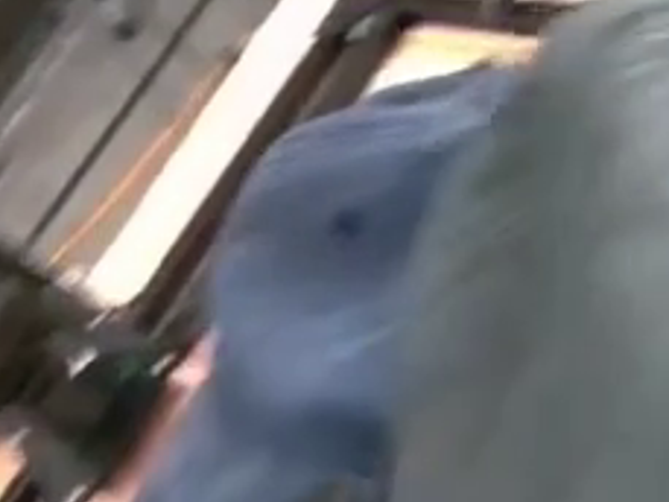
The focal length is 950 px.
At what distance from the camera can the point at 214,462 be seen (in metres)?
0.31

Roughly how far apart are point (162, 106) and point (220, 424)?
275.1 cm

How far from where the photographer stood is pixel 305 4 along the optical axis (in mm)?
837

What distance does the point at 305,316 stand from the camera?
0.31m

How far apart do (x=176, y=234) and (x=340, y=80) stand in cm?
17.4

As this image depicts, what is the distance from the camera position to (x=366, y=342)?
11.34 inches

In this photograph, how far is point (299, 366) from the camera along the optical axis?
0.946ft

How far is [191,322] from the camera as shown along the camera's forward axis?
2.292ft

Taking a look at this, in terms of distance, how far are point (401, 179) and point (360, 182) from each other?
0.01 metres

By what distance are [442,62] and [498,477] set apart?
53.2 centimetres

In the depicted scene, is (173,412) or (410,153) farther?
(173,412)

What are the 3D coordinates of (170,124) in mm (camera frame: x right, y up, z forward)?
(-461, 361, 2893)

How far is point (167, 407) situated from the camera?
67.5cm

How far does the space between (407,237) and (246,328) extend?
5.9 cm

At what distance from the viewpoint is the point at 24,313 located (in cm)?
62.6

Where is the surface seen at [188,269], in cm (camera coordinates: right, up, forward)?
(-10.7, -1.6, 73.8)

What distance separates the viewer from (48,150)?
329.2 centimetres

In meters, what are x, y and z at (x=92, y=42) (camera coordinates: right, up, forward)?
(-0.816, 0.707, 3.489)

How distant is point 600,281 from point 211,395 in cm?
18.0
